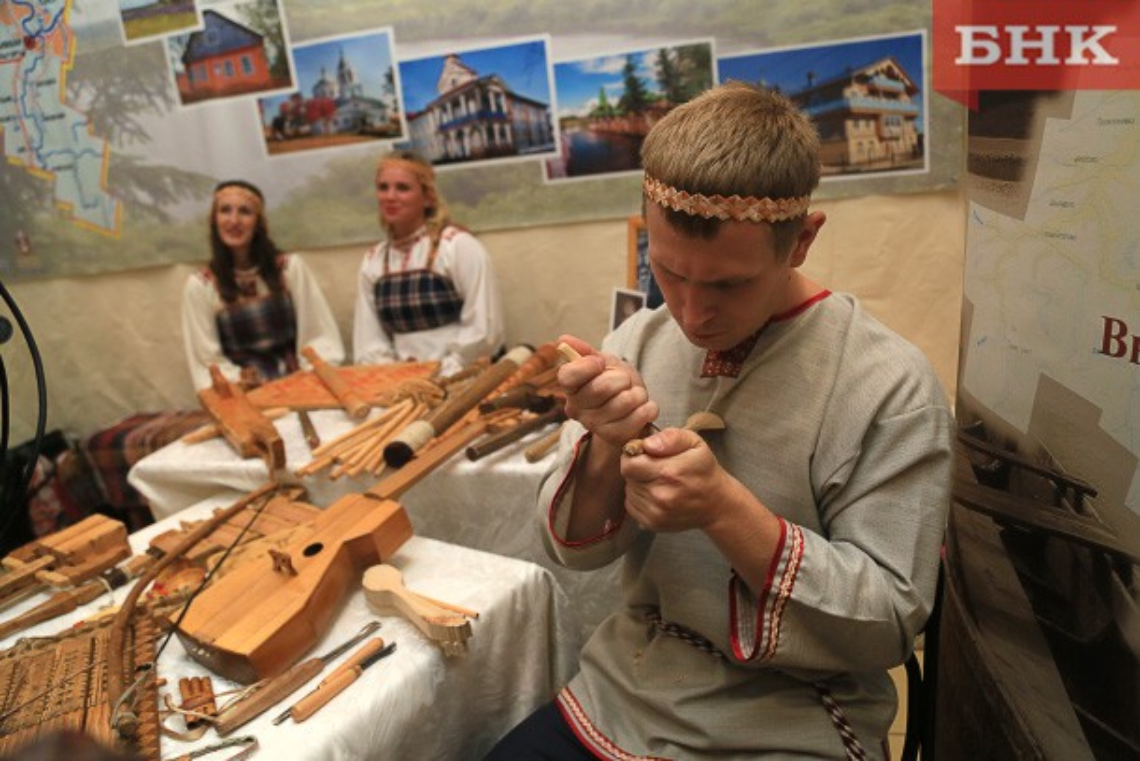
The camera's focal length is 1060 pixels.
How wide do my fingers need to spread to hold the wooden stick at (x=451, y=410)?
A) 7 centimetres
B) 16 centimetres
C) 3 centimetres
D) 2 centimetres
C) 3 centimetres
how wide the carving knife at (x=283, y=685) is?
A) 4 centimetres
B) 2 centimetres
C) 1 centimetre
B) 2 centimetres
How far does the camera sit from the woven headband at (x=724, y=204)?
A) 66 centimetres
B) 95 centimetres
B) 95 centimetres
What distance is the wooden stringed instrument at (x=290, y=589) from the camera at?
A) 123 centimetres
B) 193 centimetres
A) 123 centimetres
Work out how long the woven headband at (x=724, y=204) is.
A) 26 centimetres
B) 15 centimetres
B) 15 centimetres
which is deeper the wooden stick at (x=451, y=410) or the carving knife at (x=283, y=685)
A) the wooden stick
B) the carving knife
A) the wooden stick
